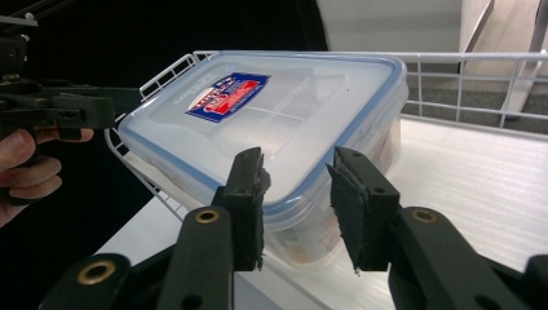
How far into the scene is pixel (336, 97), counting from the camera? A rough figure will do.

Approx. 15 centimetres

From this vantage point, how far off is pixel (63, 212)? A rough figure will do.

Approx. 105 centimetres

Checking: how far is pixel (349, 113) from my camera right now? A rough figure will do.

Approx. 14 centimetres

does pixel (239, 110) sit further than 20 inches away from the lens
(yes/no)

No

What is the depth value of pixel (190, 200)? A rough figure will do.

Approx. 23 centimetres

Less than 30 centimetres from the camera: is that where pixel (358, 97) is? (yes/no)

Yes

